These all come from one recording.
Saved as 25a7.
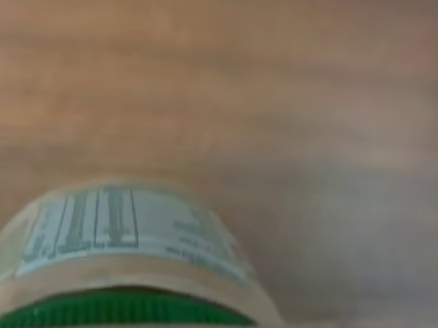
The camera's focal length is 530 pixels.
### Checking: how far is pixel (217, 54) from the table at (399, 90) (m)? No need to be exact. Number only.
0.12

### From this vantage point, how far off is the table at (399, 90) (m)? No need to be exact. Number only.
0.35

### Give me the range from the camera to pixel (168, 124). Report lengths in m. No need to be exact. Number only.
0.30

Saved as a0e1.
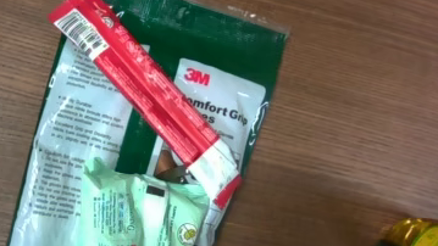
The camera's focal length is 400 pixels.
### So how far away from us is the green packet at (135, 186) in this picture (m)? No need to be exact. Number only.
0.22

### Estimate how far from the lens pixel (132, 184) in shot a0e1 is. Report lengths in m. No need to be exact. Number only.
0.22

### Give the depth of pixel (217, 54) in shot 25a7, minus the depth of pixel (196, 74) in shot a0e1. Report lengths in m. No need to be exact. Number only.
0.06

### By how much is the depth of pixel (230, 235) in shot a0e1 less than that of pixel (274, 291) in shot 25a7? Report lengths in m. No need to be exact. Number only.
0.06

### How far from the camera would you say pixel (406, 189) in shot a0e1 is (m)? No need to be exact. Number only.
0.30

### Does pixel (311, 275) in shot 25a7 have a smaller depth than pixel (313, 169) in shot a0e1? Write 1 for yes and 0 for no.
0

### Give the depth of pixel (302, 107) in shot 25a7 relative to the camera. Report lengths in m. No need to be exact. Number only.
0.33

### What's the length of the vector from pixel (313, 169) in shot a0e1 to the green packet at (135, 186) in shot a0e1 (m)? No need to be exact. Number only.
0.13

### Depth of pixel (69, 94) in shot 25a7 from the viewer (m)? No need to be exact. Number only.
0.28

